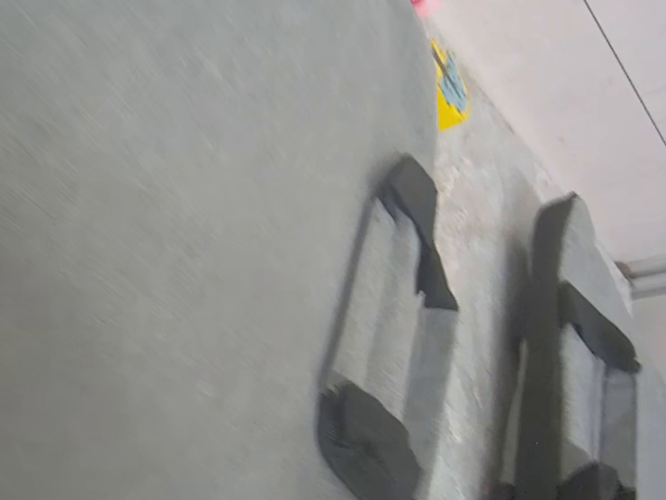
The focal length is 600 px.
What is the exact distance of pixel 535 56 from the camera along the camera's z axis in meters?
0.58

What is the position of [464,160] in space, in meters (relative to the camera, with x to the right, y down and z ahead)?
(0.083, -0.057, 0.490)

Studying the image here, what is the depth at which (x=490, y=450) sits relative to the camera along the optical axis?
0.40 meters

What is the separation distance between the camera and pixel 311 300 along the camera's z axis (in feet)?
0.80

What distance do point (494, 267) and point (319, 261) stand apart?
0.25 metres

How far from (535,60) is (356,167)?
0.34 meters

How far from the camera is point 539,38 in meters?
0.57

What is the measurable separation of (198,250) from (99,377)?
0.06m

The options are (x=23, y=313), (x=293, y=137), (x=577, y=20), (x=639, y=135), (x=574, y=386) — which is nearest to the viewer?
(x=23, y=313)

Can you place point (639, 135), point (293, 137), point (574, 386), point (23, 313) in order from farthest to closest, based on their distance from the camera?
point (639, 135), point (574, 386), point (293, 137), point (23, 313)

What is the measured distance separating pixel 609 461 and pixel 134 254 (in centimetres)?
32.8

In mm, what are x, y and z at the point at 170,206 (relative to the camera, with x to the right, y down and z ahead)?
(-51, -13, 189)

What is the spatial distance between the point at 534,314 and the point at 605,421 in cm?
7.2

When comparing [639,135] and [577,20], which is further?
[639,135]

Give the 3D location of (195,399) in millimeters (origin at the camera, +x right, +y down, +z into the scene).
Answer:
(-41, 43, 181)

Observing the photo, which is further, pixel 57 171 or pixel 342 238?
pixel 342 238

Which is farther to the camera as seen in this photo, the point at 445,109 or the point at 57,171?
the point at 445,109

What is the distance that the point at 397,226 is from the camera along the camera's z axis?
0.32m

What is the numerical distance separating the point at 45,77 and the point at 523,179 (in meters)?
0.47

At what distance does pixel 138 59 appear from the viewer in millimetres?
191

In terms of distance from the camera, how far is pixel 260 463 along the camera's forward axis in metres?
0.20

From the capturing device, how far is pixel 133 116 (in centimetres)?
18.4

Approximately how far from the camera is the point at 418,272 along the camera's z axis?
34.2 centimetres
